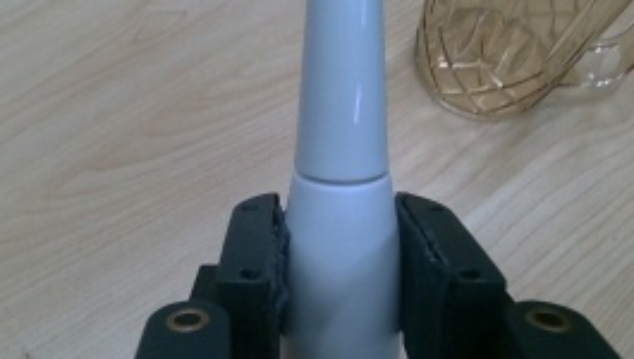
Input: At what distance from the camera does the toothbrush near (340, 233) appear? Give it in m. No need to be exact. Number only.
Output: 0.09
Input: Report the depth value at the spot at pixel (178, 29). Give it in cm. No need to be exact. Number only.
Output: 27
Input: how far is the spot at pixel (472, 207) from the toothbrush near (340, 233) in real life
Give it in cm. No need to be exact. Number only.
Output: 17
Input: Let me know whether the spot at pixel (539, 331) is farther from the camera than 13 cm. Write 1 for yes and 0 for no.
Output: 0
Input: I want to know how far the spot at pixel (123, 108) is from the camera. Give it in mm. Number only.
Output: 252
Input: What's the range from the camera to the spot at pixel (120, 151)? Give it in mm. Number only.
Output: 243
